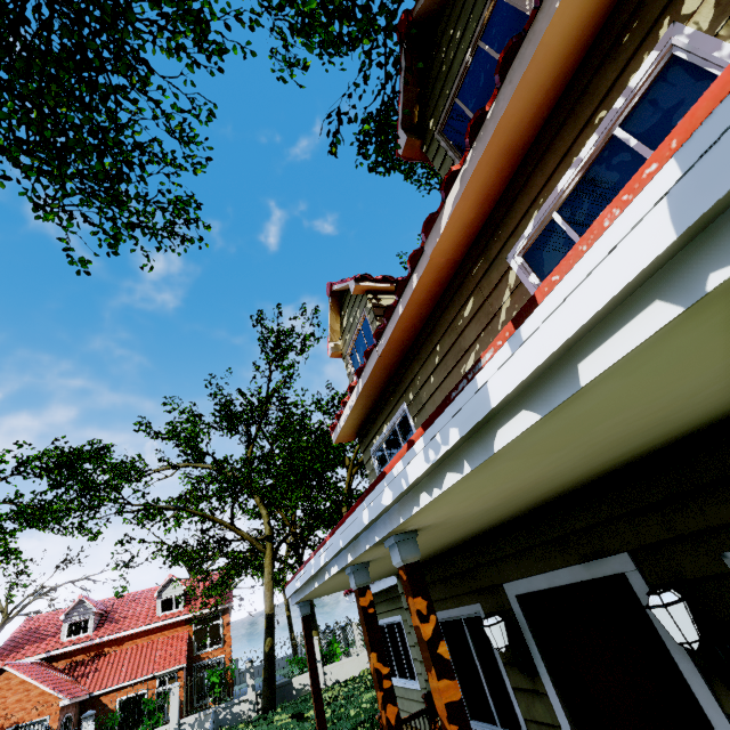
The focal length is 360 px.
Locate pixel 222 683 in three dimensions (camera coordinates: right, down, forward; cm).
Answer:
(-1030, 2313, 2648)

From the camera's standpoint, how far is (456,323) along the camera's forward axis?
4.86m

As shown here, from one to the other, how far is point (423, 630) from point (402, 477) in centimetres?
109

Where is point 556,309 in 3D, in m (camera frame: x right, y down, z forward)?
(0.60, -0.17, 1.15)

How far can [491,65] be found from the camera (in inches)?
164

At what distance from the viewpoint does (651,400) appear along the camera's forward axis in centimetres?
149

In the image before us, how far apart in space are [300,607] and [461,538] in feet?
11.1

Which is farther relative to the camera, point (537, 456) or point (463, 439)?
point (537, 456)

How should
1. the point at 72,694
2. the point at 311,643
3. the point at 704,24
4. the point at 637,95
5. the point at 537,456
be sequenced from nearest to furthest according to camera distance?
the point at 537,456
the point at 704,24
the point at 637,95
the point at 311,643
the point at 72,694

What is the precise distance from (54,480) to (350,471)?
14.4 metres

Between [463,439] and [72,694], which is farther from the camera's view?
[72,694]

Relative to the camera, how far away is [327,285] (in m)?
8.92

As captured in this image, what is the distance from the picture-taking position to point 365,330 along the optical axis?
785 centimetres

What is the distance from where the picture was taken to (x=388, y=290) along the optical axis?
25.6ft

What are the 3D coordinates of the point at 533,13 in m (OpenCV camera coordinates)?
(1.36, -2.85, 2.96)

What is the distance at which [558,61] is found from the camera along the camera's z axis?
3086 mm

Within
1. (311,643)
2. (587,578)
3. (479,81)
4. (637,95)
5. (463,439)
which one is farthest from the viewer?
(311,643)

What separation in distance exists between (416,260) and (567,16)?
2.71 meters

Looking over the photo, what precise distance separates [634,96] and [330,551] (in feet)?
15.2

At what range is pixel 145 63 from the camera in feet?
12.6

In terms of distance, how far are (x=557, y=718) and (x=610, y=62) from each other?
5.97m

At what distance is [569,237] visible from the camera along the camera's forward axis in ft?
11.0

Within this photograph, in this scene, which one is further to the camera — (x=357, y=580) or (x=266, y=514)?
(x=266, y=514)
